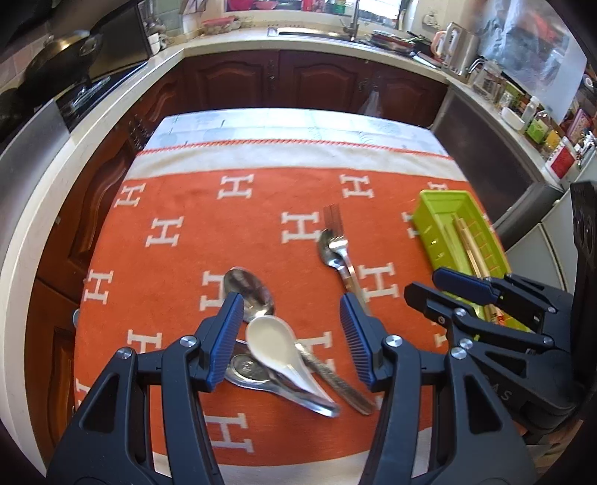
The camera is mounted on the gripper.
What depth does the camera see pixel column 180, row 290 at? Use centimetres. 22.4
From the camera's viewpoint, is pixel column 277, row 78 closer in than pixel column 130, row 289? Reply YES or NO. NO
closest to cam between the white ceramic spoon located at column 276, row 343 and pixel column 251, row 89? white ceramic spoon located at column 276, row 343
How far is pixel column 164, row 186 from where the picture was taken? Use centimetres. 30.3
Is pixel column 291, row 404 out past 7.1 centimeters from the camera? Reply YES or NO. YES
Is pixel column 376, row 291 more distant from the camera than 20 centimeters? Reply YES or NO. YES
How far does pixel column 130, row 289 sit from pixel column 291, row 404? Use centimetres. 21.6
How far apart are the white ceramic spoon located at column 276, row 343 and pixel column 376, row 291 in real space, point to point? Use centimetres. 12.5
